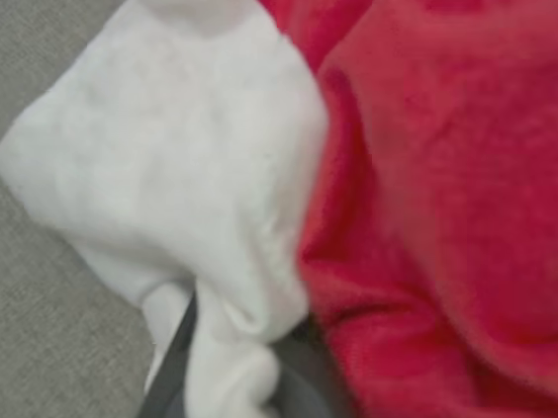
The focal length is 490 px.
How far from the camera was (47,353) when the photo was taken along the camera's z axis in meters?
0.11

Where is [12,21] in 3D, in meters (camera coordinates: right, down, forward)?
(-0.090, -0.064, 0.161)

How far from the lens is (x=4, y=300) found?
4.65 inches

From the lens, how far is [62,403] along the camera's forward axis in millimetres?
107

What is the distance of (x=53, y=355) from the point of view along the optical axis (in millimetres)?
112

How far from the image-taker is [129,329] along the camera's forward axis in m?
0.12

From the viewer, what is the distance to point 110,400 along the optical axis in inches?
4.24

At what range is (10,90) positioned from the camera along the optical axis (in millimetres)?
148

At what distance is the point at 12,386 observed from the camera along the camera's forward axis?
10.8 cm

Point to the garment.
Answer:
(551, 198)
